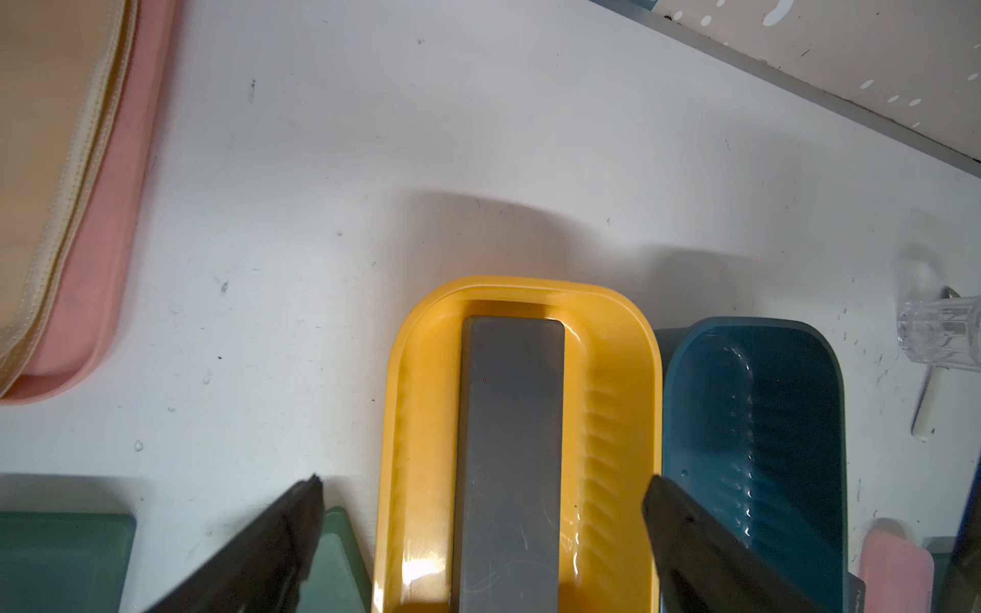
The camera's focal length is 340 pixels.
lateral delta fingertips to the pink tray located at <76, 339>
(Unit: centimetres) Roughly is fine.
left: 22 cm

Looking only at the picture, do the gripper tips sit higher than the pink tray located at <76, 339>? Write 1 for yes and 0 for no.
0

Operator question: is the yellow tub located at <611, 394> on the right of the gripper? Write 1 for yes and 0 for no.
1

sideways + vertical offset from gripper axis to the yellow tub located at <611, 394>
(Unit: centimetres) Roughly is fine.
right: 9 cm, down: 7 cm

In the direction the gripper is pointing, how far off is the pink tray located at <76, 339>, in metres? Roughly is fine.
0.09 m

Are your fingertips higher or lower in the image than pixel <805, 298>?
lower

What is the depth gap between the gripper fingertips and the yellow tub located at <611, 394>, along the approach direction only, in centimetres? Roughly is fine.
12 cm

